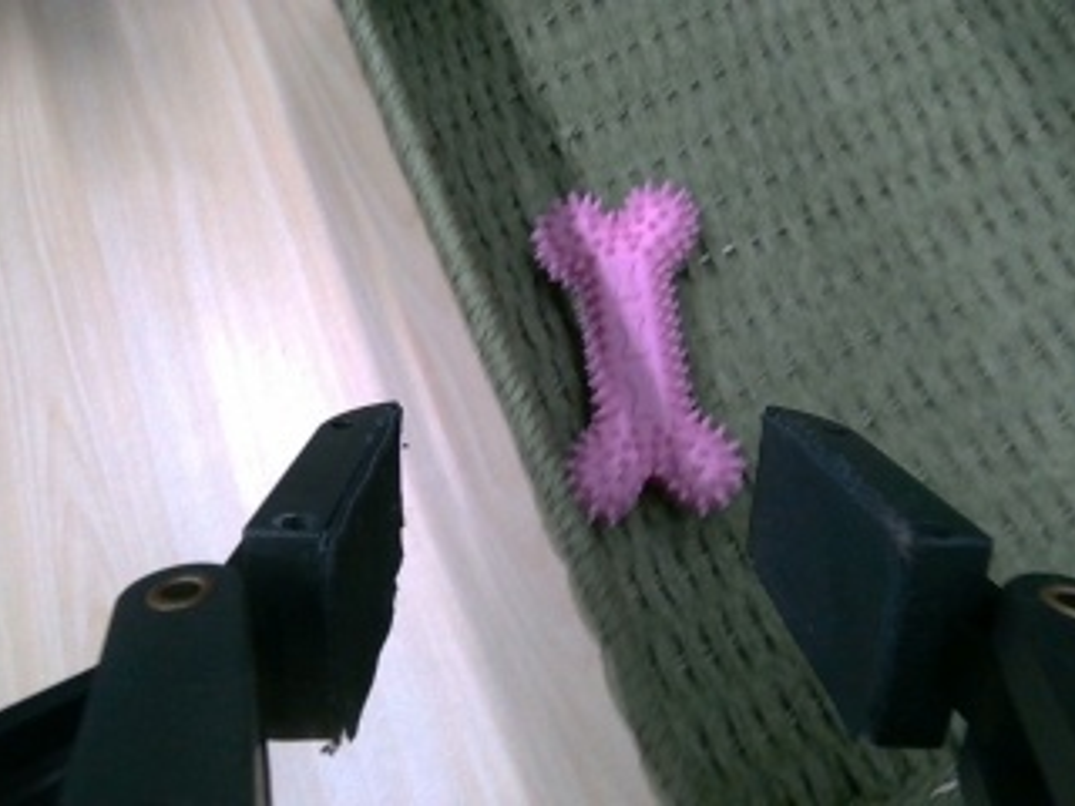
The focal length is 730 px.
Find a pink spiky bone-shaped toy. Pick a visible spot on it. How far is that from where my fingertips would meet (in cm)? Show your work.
Where the fingertips would meet: pixel (564, 445), depth ≈ 11.2 cm
Pink spiky bone-shaped toy: pixel (636, 361), depth ≈ 24.0 cm
Forward = object depth - fingertip depth = 24.0 - 11.2 = 12.8 cm
Right of the fingertips ≈ 3.4 cm
Down from the fingertips ≈ -2.0 cm
Distance = √(forward² + right² + down²) = √(12.8² + 3.4² + (-2.0)²) = 13.4 cm
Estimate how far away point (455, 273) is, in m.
0.159
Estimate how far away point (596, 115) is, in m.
0.298
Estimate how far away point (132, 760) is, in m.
0.050
